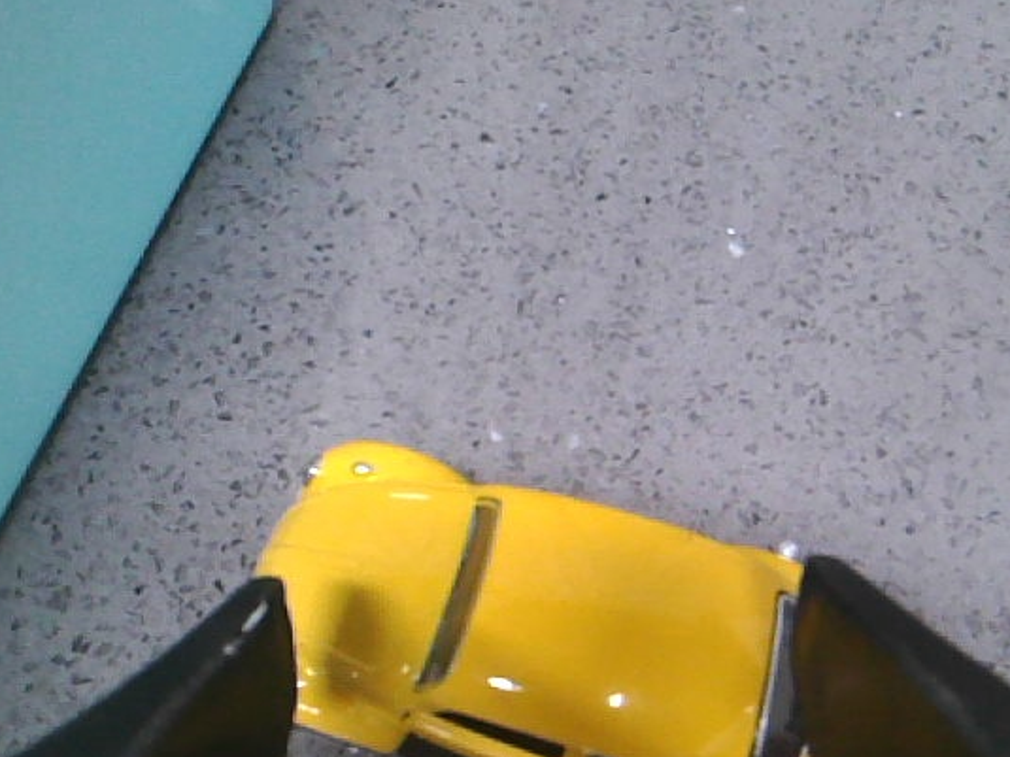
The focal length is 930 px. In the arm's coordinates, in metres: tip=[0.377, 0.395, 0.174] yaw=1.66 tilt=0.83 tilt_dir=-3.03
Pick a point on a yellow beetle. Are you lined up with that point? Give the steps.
Yellow beetle: at (591, 650)
Spot straight below the gripper: (564, 657)
Gap right in the image ≈ 0.004 m
Gap up in the image ≈ 0.001 m
Image right, in the arm's axes = (cos(yaw), sin(yaw)) = (cos(1.66), sin(1.66)) = (-0.089, 0.996)
Image up, in the arm's axes = (-sin(yaw), cos(yaw)) = (-0.996, -0.089)
Move = gap right × image right + gap up × image up = 0.004 × (-0.089, 0.996) + 0.001 × (-0.996, -0.089) = (-0.001, 0.004) m
Goal = tip + move = (0.377, 0.395) + (-0.001, 0.004) = (0.376, 0.399) m
Length of the move = √((-0.001)² + 0.004²) = 0.004 m
Lined up (within 0.02 m)? 0.004 < 0.02, so yes
